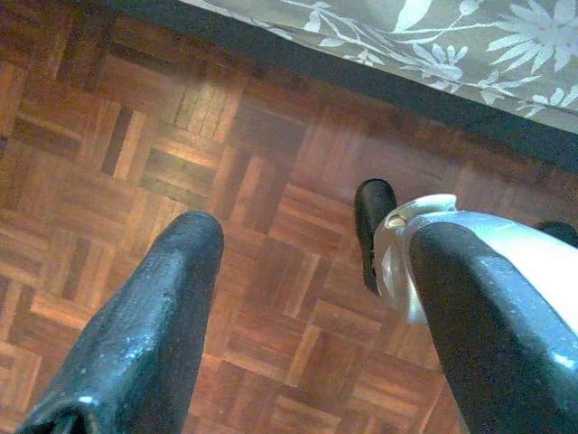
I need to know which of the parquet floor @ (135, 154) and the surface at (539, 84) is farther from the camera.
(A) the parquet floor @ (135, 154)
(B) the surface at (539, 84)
A
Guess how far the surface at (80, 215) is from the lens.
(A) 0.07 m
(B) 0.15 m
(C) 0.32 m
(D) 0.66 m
D
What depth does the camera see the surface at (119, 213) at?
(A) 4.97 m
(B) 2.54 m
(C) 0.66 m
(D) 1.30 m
C
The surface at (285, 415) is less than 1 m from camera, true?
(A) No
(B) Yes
B
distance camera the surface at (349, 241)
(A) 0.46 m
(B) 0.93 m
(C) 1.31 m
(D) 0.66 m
D
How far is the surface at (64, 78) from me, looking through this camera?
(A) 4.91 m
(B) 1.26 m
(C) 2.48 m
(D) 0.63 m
D
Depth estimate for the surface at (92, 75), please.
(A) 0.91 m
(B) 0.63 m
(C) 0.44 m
B
